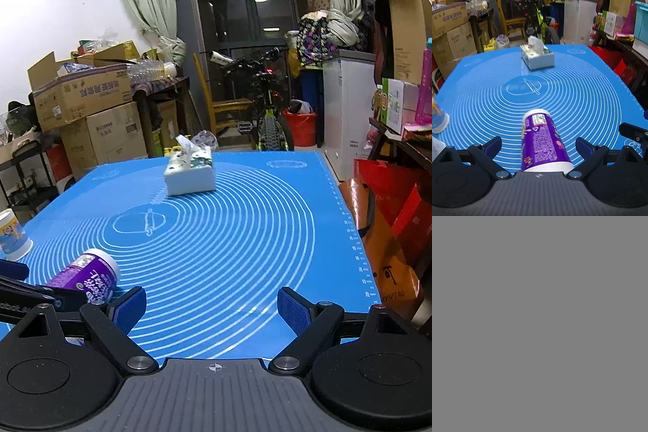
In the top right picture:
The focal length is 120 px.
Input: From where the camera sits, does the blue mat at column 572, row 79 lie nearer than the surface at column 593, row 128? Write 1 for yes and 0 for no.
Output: 0
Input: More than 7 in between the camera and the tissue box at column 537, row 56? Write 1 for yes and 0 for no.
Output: 1
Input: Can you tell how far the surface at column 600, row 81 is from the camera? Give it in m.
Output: I'd say 0.356 m.
